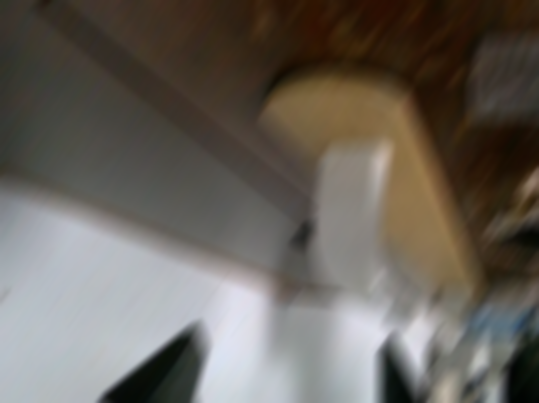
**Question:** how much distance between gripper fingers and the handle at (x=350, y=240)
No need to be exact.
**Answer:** 3 cm

